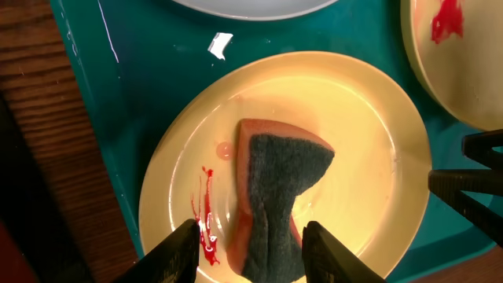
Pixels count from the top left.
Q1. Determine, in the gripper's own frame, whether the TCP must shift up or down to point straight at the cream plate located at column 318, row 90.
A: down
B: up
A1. B

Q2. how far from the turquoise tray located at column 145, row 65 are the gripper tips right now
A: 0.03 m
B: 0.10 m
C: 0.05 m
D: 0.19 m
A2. B

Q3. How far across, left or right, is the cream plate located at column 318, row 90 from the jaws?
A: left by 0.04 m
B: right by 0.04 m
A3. B

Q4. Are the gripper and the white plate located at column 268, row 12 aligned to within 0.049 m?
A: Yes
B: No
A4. B

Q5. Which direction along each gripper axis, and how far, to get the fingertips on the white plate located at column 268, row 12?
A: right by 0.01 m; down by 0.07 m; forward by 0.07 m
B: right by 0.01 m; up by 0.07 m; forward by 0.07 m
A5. B

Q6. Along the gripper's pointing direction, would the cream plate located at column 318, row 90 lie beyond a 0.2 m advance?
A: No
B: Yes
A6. A

